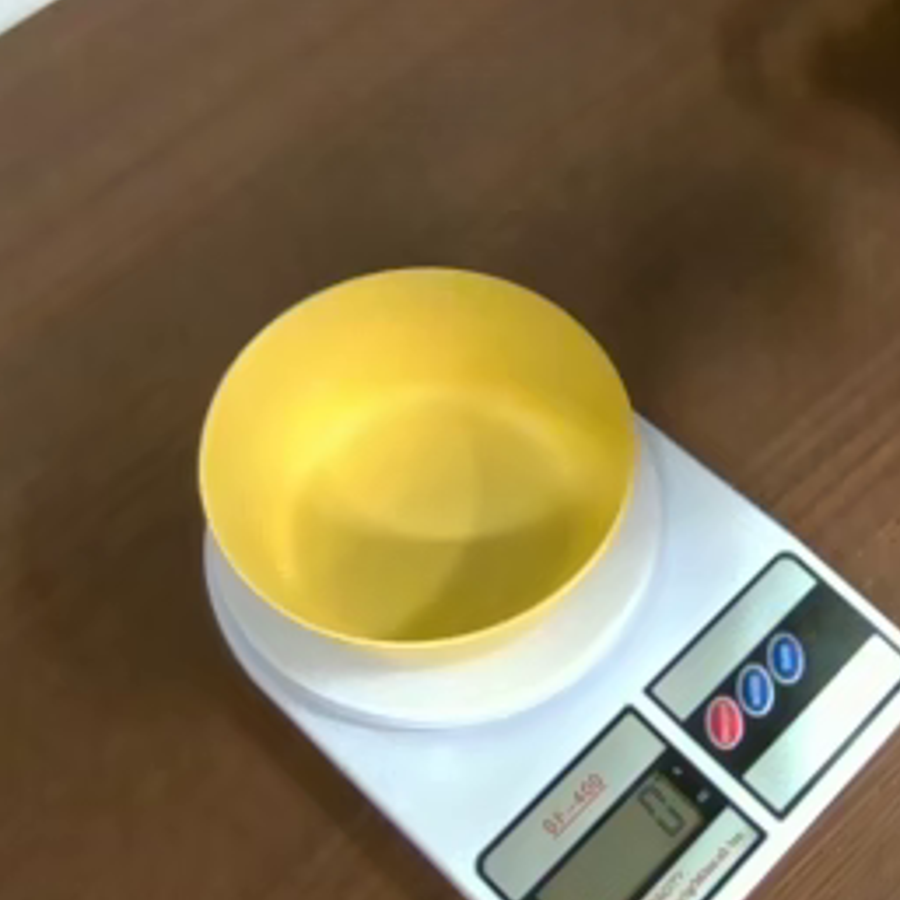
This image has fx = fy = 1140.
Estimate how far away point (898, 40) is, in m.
0.487
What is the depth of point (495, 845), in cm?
32.8
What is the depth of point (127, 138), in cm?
47.7
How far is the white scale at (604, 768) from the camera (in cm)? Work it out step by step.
Real size ≈ 15.1 cm
Opposite edges: (385, 815), (719, 481)
Apparent size = √((719 - 385)² + (815 - 481)²) = 472 px
Depth = focal length · real size / apparent size = 1140 · 15.1 / 472 = 36.5 cm
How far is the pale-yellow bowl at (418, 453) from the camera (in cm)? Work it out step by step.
Real size ≈ 11.4 cm
Opposite edges: (279, 321), (556, 598)
Apparent size = √((556 - 279)² + (598 - 321)²) = 392 px
Depth = focal length · real size / apparent size = 1140 · 11.4 / 392 = 33.2 cm
